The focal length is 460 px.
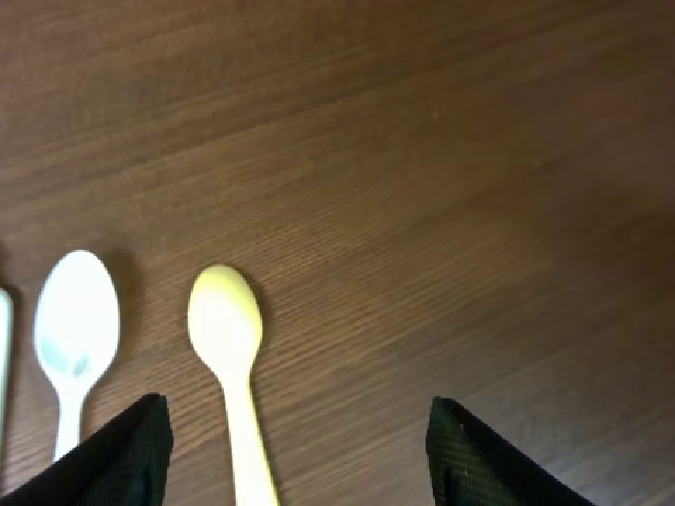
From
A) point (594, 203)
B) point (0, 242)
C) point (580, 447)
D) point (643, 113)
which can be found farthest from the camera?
point (643, 113)

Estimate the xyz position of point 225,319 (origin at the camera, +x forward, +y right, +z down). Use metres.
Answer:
(0.208, -0.052, 0.031)

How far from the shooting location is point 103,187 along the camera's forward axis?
8.85 inches

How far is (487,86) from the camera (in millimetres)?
283

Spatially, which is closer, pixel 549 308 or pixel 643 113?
pixel 549 308

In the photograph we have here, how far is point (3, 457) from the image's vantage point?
0.187 metres

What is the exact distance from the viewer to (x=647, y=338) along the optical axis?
0.259 meters

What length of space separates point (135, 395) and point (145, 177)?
0.109 metres

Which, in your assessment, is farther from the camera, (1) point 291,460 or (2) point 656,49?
(2) point 656,49

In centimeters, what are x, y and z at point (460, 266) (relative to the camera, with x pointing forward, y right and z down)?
(25.0, 6.5, 0.7)

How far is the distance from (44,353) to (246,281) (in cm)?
9.6

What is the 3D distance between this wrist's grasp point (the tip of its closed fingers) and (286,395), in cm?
12.7

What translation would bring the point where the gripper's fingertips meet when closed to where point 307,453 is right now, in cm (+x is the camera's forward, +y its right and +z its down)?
(11.7, -0.6, 5.9)

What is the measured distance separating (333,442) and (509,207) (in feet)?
0.521

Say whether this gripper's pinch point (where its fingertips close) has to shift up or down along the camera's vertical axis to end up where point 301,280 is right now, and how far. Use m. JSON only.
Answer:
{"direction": "up", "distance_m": 0.021}

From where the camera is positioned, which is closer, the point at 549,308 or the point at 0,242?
the point at 0,242

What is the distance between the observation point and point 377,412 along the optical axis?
0.222 metres

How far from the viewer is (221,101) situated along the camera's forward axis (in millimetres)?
249

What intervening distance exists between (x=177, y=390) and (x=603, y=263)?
0.778 feet

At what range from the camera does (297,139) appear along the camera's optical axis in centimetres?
25.1

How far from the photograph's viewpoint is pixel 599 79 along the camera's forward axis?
30.0cm

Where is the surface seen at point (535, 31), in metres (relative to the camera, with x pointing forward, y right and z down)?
(0.302, 0.126, -0.142)

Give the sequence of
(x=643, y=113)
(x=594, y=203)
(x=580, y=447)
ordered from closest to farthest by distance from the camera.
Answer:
(x=580, y=447) → (x=594, y=203) → (x=643, y=113)

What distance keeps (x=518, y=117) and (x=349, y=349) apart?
0.567ft

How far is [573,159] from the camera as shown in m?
0.280

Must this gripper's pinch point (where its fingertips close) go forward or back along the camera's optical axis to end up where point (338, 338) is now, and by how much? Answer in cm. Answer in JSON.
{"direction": "forward", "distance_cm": 13.3}

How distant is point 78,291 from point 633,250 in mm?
295
